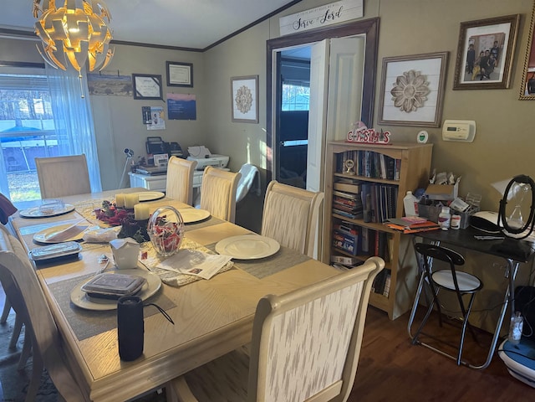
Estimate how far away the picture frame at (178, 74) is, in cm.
416.0
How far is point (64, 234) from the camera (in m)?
1.85
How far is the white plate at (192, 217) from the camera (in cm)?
219.5
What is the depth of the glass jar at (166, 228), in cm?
158.1
